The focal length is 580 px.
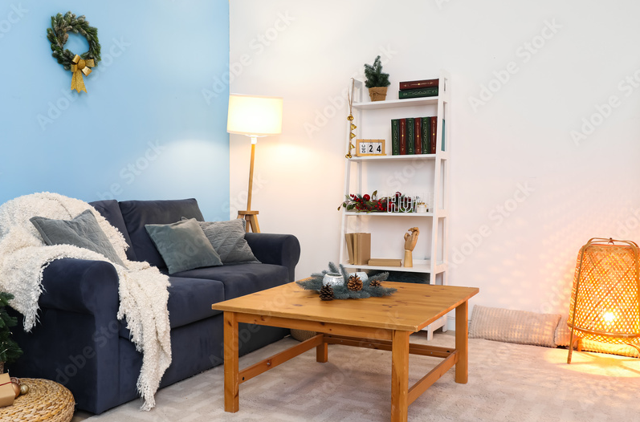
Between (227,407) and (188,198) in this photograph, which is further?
(188,198)

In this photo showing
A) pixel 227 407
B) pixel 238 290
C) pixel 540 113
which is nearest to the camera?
pixel 227 407

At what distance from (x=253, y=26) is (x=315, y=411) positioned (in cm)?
329

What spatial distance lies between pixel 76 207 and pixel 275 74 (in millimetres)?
2122

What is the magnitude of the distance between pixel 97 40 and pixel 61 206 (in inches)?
46.0

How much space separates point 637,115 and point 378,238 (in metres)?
1.80

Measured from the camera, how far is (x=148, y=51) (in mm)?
3977

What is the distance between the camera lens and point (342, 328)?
2170mm

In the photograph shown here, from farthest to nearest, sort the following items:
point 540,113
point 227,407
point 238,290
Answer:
point 540,113 → point 238,290 → point 227,407

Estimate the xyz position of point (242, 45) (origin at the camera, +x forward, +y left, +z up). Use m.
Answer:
(4.75, 0.64, 1.36)

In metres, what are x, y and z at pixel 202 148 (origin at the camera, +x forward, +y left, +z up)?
(4.51, 0.92, 0.49)

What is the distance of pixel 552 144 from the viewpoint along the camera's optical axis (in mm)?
3744

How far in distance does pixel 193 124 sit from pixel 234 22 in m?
1.00

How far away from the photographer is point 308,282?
2.69 meters

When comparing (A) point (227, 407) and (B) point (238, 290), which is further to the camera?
(B) point (238, 290)

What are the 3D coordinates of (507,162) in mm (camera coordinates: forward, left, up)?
(3871, -1225, 318)

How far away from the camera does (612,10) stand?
11.7 ft

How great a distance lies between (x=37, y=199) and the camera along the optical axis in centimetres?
287

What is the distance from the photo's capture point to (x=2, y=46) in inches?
117

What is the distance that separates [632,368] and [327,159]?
240cm

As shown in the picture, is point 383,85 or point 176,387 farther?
point 383,85

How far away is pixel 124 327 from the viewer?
240cm

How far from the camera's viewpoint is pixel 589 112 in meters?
3.65
